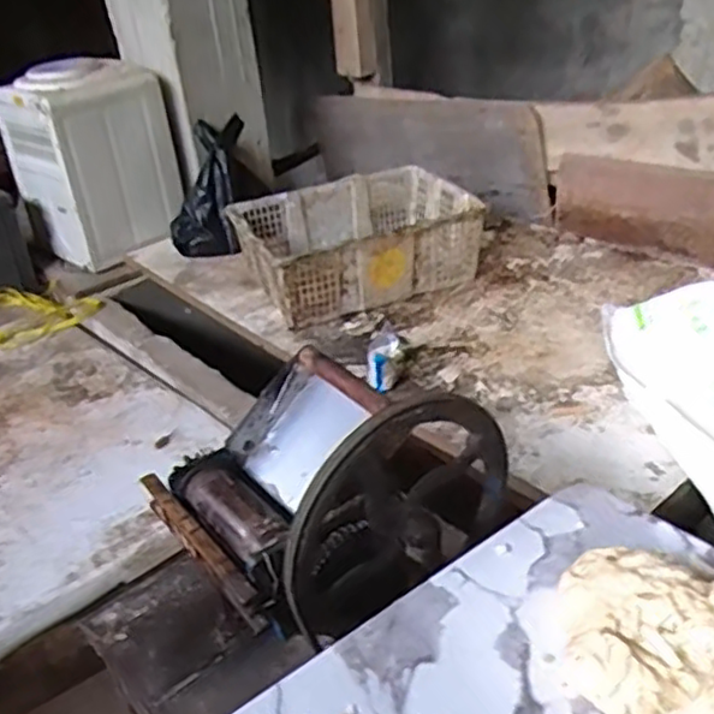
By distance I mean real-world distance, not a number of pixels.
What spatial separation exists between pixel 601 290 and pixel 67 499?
106.4cm

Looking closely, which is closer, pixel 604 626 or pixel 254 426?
pixel 604 626

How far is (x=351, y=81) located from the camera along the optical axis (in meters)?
2.261

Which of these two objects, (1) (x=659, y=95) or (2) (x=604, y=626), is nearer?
(2) (x=604, y=626)

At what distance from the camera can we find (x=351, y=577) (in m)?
0.709

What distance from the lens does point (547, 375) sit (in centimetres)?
132.2

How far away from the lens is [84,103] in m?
1.719

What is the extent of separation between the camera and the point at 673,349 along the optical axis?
114.8cm

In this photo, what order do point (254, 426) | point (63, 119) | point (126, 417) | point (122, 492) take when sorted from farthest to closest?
point (63, 119)
point (126, 417)
point (122, 492)
point (254, 426)

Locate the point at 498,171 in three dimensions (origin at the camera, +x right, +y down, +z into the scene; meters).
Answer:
(0.346, -0.454, 1.918)

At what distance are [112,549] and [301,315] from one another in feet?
2.009

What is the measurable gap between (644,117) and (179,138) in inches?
48.96

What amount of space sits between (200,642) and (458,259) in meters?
0.986

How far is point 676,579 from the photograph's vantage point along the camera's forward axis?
1.842 ft

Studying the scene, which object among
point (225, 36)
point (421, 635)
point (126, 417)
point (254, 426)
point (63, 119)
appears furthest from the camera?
point (225, 36)

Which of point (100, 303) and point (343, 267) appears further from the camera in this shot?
point (100, 303)

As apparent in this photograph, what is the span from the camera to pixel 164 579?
101.6 cm

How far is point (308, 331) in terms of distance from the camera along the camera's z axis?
1.539 meters

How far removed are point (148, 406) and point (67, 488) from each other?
0.223 metres

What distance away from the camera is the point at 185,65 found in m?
2.017

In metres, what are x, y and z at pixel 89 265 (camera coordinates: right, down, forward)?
(-0.664, -0.228, 1.921)

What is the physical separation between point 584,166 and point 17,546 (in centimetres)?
137.7

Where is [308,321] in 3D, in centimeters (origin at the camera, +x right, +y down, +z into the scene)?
(-9.8, -7.1, 155.7)
